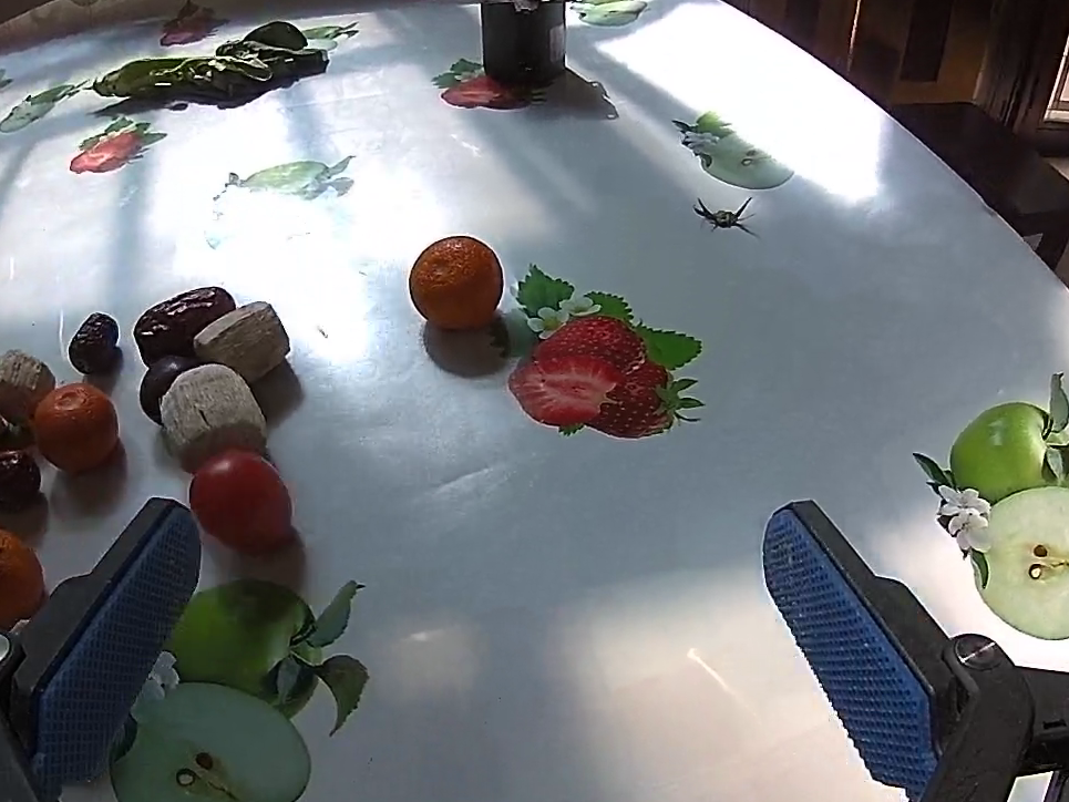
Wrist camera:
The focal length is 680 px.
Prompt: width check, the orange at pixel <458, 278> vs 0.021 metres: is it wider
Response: Yes

